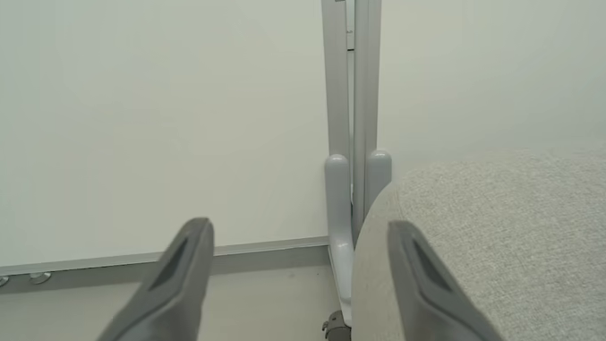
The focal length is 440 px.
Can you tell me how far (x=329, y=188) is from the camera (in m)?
0.71

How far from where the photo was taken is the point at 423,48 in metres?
0.64

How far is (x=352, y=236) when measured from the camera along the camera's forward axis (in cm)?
75.5

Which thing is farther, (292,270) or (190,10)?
(292,270)

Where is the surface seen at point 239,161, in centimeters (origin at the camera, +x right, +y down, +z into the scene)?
(-10.1, -1.3, 69.5)

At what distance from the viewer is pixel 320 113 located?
67.1 cm

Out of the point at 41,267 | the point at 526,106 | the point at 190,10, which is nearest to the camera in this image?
the point at 190,10

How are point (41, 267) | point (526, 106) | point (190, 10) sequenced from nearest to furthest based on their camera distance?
point (190, 10)
point (526, 106)
point (41, 267)

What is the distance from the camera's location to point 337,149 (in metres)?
0.70

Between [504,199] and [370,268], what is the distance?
0.13 m

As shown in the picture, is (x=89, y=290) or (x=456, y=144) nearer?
(x=456, y=144)

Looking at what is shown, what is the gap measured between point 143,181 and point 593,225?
0.60m

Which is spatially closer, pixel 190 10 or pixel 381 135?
pixel 190 10

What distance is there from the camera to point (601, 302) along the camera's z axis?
0.24 m

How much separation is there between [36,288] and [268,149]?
542mm

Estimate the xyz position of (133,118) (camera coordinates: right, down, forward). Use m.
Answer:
(-0.254, -0.077, 0.652)

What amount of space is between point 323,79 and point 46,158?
1.468 feet

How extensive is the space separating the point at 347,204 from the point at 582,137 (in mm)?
383

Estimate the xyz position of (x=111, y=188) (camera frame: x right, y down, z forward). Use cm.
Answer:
(-31.2, 3.0, 70.1)

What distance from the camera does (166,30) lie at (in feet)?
1.98

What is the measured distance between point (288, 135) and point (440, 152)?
0.24 m

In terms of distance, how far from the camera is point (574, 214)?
0.31 m

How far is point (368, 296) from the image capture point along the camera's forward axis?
1.268ft
